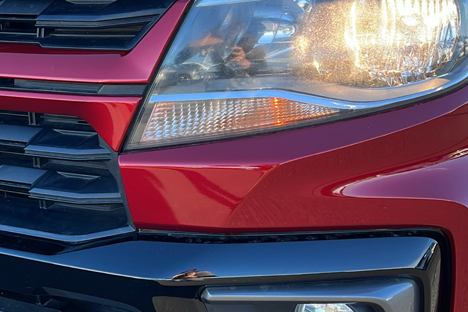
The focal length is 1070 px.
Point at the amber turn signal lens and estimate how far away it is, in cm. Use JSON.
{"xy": [225, 117], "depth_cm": 152.6}
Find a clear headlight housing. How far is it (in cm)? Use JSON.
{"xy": [321, 49], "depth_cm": 150.8}
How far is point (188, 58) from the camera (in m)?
1.540
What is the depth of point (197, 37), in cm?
153.6
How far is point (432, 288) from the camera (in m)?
1.479
